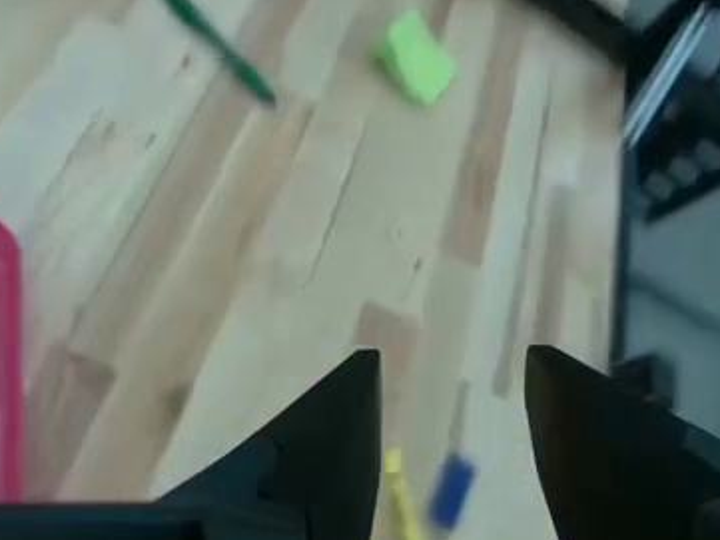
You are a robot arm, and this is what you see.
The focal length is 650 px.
Going straight from the surface at (342, 208) to the surface at (553, 311) covers 0.208 m.
The distance between the lens and the surface at (673, 515) is 0.060 m.
The segment joining the surface at (711, 301) and the surface at (673, 515) has a length of 2.353 m.
From the surface at (705, 339) to the surface at (16, 445) it is 2.107 m.
The estimated depth of the surface at (342, 208) from the camera is 0.503 m.
How much farther the surface at (711, 301) is than the surface at (621, 6) from the camera: 1.318 m.
The camera is separated from the surface at (553, 311) by 0.557 m.
The camera sees the surface at (705, 339) at a depth of 2.013 m.
